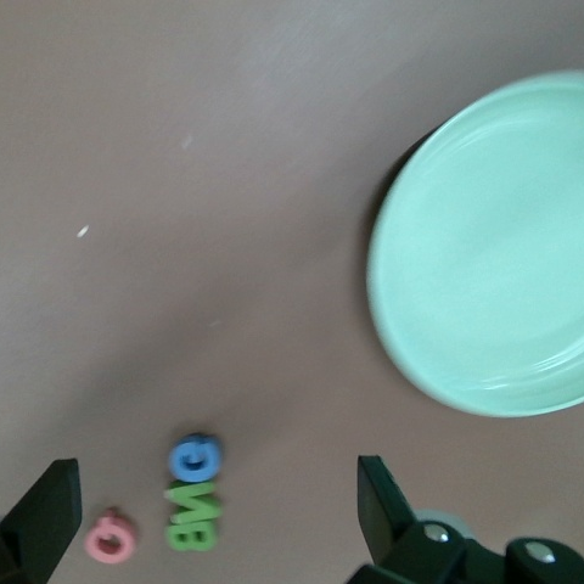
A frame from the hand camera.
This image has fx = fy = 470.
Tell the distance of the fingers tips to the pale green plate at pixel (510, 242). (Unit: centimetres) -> ~23.3 centimetres
